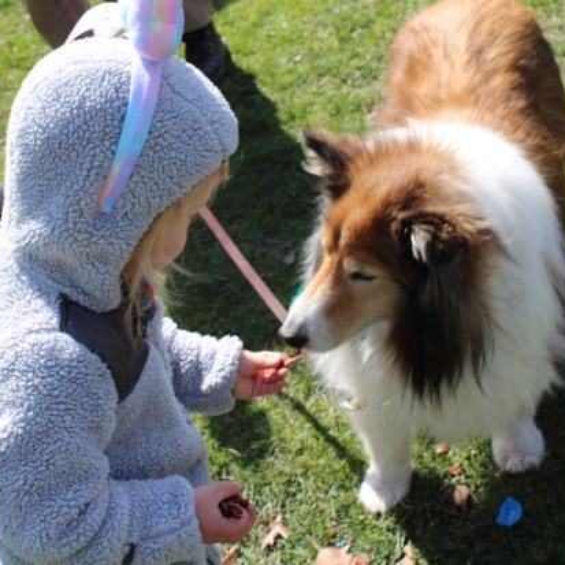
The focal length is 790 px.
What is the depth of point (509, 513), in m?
2.846
